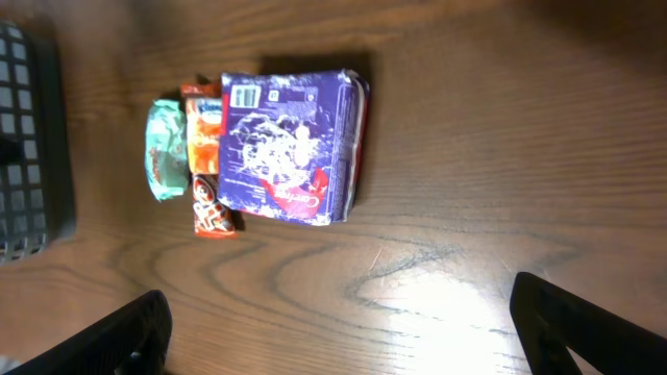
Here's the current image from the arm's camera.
Determine whether the teal packet is within 0.2 m of the end-effector fingertips.
Answer:
no
